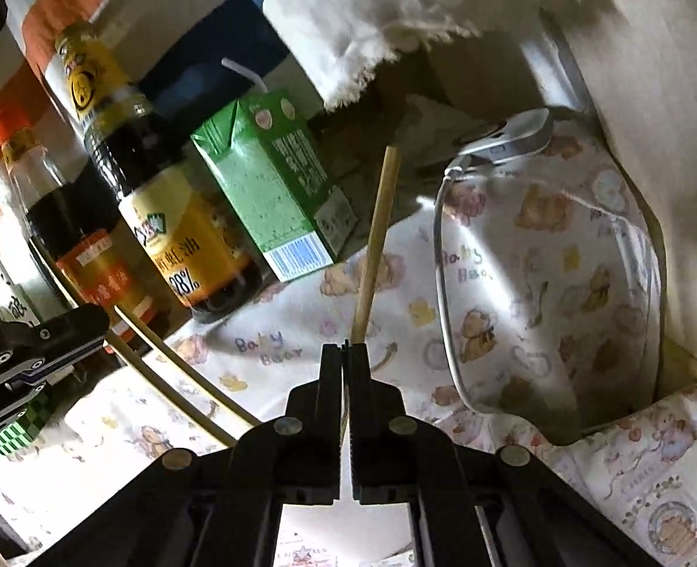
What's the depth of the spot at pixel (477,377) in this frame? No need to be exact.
24 cm.
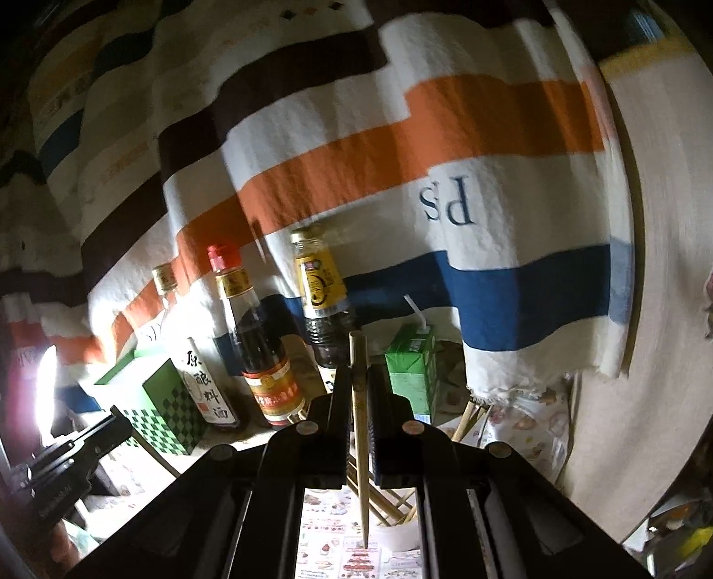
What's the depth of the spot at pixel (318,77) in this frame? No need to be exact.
22 cm.
